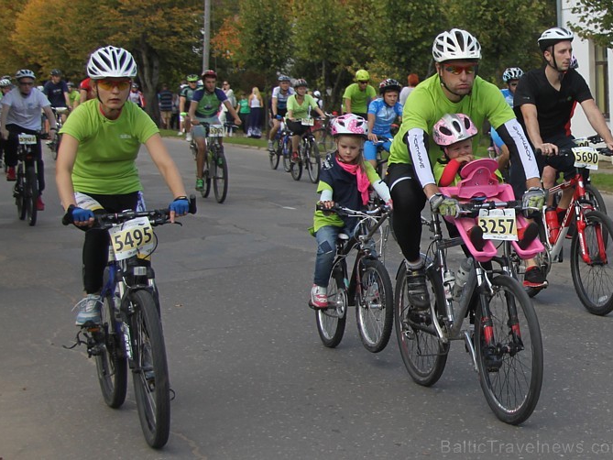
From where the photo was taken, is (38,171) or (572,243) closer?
(572,243)

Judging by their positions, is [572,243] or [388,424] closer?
[388,424]

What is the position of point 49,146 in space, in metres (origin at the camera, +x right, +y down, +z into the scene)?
(-6.39, -2.08, 26.21)

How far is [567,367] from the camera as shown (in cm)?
655

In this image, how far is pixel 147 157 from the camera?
26.0 m

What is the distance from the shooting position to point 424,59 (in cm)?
2684

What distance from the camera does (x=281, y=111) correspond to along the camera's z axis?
24532 millimetres

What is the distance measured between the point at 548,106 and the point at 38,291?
477 cm

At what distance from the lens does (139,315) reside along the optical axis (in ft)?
17.6

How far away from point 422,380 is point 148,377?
69.5 inches

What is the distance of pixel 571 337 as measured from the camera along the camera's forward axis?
7.30m

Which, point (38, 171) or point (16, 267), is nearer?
point (16, 267)

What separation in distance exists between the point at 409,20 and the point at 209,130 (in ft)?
38.6

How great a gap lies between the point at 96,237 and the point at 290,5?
34531mm

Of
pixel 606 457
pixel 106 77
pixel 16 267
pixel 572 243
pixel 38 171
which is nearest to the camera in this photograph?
pixel 606 457

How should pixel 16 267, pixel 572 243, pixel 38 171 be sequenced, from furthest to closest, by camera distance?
1. pixel 38 171
2. pixel 16 267
3. pixel 572 243

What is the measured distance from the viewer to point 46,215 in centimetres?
1485

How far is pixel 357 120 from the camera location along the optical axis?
23.2 ft

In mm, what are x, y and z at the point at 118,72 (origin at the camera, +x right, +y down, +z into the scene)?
(-1038, -869, 5832)

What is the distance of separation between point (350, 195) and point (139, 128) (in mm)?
1663

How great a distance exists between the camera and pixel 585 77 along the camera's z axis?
24.9 m

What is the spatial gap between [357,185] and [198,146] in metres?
9.30

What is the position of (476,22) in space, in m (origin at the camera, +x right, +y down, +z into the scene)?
(3.77, -4.62, 23.47)
